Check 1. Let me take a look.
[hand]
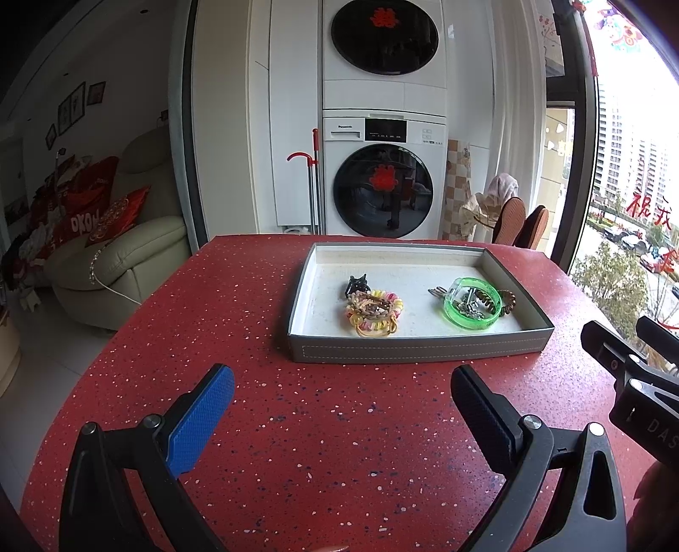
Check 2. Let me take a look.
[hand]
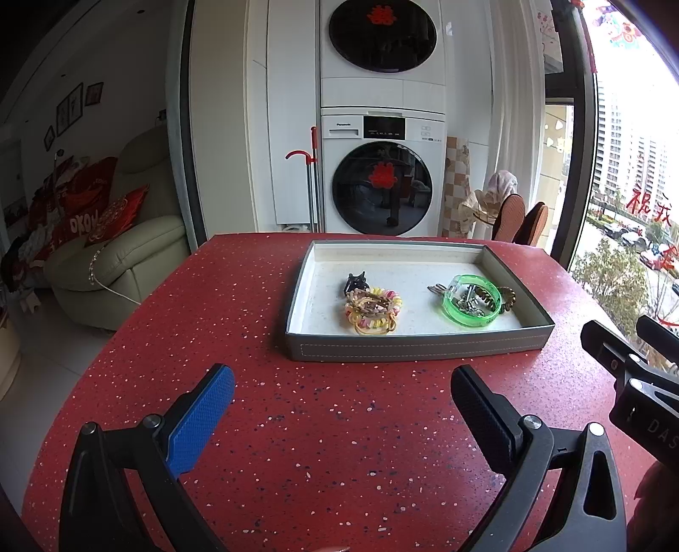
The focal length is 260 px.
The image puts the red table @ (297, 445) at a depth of 171 millimeters.
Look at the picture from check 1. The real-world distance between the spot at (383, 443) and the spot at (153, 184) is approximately 1607 millimeters.
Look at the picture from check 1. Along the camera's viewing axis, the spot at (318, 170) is 994 millimeters out.
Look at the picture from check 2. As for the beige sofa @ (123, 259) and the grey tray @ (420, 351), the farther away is the beige sofa.
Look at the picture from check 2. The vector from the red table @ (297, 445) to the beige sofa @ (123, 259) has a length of 943 millimeters.
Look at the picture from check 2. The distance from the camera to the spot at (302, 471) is 153 millimeters.
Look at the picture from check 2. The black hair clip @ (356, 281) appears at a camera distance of 330 millimeters.
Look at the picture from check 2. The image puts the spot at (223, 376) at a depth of 93 millimeters.
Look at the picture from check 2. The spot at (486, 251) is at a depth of 386 millimeters.
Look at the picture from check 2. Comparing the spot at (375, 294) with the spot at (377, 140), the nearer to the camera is the spot at (375, 294).
